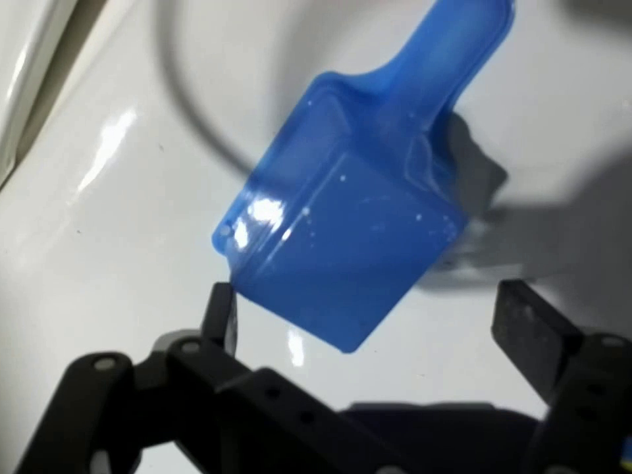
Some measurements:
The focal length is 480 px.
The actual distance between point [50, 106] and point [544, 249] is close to 0.20 meters.
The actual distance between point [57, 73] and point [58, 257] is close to 0.07 meters.
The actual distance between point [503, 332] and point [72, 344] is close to 0.17 meters.
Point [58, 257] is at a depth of 0.18 meters.
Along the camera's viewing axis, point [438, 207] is 0.14 meters out.
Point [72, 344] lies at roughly 0.20 meters from the camera.
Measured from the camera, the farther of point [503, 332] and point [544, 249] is point [544, 249].
